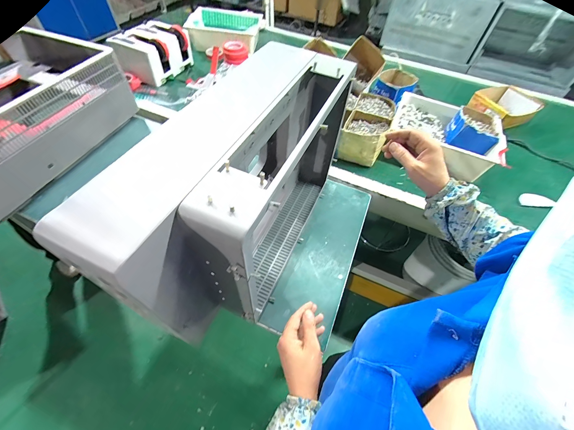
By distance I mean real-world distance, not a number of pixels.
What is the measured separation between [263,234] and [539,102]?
1.285 metres

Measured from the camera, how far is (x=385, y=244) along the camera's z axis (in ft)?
5.062

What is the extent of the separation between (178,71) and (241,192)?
109.1 cm

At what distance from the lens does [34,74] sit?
0.822 meters

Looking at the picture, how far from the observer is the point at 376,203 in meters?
0.846

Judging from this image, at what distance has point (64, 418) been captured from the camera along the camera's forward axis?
997mm

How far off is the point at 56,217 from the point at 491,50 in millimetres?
2047

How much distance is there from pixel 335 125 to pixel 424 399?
24.39 inches

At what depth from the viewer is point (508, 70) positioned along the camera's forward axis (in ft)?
4.168

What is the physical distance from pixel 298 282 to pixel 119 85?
31.91 inches

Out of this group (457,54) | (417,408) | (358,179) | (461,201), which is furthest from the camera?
(457,54)

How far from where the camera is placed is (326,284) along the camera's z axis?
64.9 cm

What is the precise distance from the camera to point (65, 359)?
1.099 m

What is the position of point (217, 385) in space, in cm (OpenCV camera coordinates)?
(-29.0, 71.4, 108.0)

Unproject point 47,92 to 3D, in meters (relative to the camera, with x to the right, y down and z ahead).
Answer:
(-0.733, -0.373, 0.792)

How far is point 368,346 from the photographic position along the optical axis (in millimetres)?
291

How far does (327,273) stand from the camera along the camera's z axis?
2.185 feet

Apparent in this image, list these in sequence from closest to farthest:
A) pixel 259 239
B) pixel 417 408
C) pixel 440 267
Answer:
pixel 417 408 → pixel 259 239 → pixel 440 267

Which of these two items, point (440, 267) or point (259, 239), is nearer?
point (259, 239)

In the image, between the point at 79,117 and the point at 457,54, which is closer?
the point at 79,117

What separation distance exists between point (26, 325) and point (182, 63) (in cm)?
133.3

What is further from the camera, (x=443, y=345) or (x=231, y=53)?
(x=231, y=53)

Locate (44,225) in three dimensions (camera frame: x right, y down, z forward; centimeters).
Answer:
(-25.8, 1.2, 27.6)
